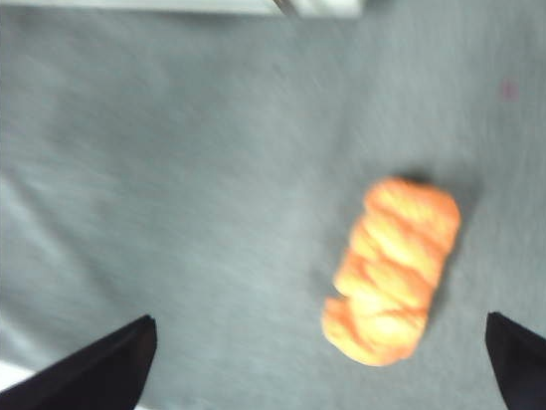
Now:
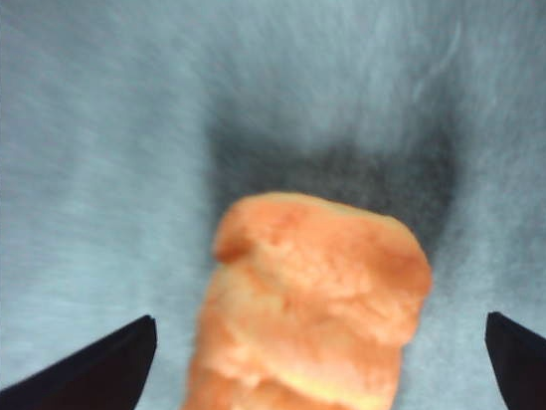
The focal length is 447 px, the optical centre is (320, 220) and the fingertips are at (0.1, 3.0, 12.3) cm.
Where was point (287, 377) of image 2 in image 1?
[393, 255]
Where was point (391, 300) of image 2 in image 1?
[442, 224]
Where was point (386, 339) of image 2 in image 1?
[438, 241]
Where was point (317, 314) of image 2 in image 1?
[408, 228]
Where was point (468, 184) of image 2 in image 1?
[487, 195]
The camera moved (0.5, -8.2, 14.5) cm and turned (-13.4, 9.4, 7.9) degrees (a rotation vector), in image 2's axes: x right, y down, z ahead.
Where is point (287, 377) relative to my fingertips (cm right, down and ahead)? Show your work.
In image 1: (393, 255)
Lens distortion: small
Without the rotation = (393, 255) rotated by (13.4, -9.4, -7.9) degrees = (316, 145)
Shift in y = 145 − 377 = -232 px
Pixels from centre = 145 − 220 = -75 px
Depth = (focal length × move down − pixels from centre × move ahead) / shift = (447 × (-8.2) − (-75) × 14.5) / (-232) = (-3665.4 − (-1087.5)) / (-232) = -2577.9 / (-232) = 11.1 cm
Right of the camera = (x − centre x) × depth / focal length = (287 − 320) × 11.1 / 447 = -0.8 cm
Down from the camera = (y − centre y) × depth / focal length = (377 − 220) × 11.1 / 447 = 3.9 cm
From the fingertips = (right, down, depth) − fingertips = (-0.8, 3.9, 11.1) − (0.1, 3.0, 12.3) = (-0.9, 0.9, -1.2) cm
If I closed now, would that point be between the fingertips? yes
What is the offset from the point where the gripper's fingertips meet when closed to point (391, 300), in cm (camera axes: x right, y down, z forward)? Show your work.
In image 1: (442, 224)
Lens distortion: small
Without the rotation = (442, 224) rotated by (13.4, -9.4, -7.9) degrees = (360, 107)
Shift in y = 107 − 300 = -193 px
Pixels from centre = 107 − 220 = -113 px
Depth = (focal length × move down − pixels from centre × move ahead) / shift = (447 × (-8.2) − (-113) × 14.5) / (-193) = (-3665.4 − (-1638.5)) / (-193) = -2026.9 / (-193) = 10.5 cm
Right of the camera = (x − centre x) × depth / focal length = (391 − 320) × 10.5 / 447 = 1.7 cm
Down from the camera = (y − centre y) × depth / focal length = (300 − 220) × 10.5 / 447 = 1.9 cm
From the fingertips = (right, down, depth) − fingertips = (1.7, 1.9, 10.5) − (0.1, 3.0, 12.3) = (1.6, -1.1, -1.8) cm
If I closed now, would that point be between the fingertips? maybe
